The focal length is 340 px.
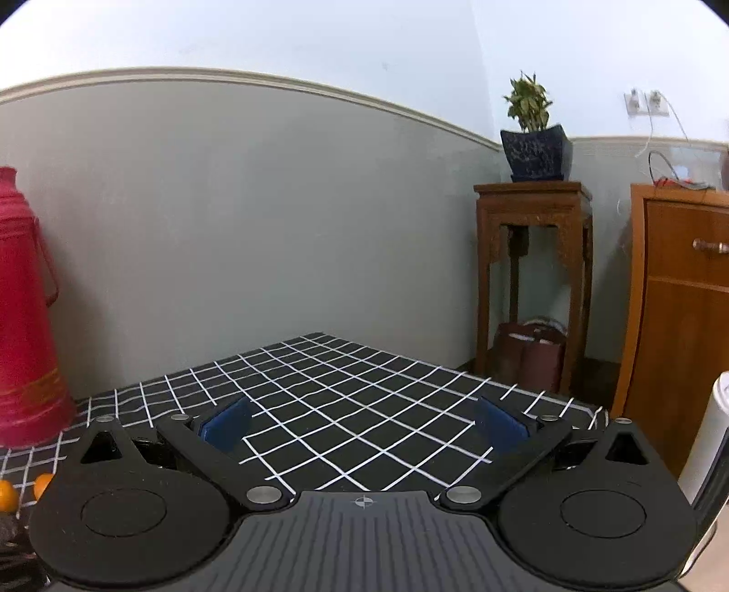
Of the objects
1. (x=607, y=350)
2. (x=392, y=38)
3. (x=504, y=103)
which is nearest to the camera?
(x=392, y=38)

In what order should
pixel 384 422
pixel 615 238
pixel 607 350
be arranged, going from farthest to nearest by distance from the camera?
pixel 607 350 > pixel 615 238 > pixel 384 422

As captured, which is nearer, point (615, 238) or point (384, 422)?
point (384, 422)

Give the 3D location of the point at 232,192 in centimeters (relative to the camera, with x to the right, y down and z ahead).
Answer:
(-24.2, -22.7, 56.7)

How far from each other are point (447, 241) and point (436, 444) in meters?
0.801

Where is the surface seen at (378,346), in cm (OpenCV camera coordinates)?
(3.7, 7.8, 85.6)

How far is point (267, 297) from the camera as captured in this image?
2.106ft

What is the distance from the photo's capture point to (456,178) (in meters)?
1.012

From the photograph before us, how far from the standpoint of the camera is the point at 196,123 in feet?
1.621

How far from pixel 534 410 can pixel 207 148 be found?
65.6 cm

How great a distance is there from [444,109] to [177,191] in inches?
35.28

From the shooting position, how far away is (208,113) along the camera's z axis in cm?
50.5

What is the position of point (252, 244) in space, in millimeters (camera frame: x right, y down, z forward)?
(-210, -133, 609)

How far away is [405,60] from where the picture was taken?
834 mm

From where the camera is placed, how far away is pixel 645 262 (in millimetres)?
580

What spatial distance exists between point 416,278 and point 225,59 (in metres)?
0.733

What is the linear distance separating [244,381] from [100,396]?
0.251m

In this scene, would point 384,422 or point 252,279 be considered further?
point 252,279

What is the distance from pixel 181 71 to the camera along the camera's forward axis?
1.465 ft

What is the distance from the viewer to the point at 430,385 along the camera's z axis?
441 millimetres

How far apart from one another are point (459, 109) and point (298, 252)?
0.848 m

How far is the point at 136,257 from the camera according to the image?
46.8 centimetres

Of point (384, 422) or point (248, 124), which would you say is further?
point (248, 124)
